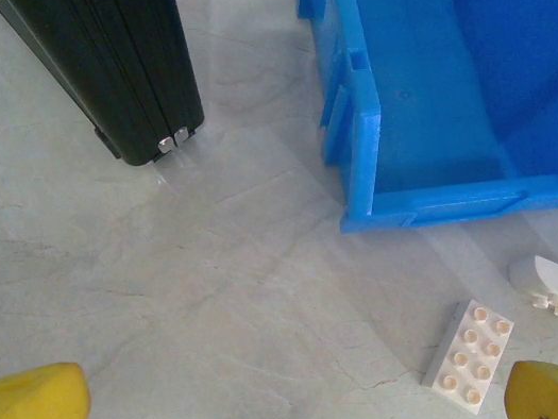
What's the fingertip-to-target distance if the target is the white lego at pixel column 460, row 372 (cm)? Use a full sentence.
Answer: The fingertips are 20.1 centimeters from the white lego at pixel column 460, row 372.
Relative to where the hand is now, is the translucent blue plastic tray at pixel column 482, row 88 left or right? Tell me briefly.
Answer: Right, no doubt.
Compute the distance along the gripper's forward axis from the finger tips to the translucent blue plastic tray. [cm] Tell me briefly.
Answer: 28.4 centimeters from the fingertips.
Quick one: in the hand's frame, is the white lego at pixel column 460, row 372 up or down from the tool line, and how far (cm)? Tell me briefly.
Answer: Shift 12.1 centimeters down.
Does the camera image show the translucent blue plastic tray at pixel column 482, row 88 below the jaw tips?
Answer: No.
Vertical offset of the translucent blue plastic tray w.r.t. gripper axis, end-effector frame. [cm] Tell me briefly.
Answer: You need 2.6 centimeters up.
